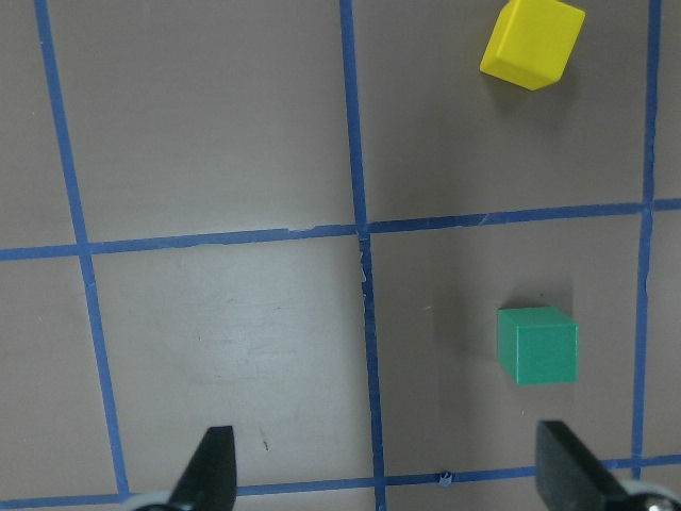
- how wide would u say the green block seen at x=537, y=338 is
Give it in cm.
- Just about 6.3cm.
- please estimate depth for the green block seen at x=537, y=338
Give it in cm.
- Approximately 38.4cm.
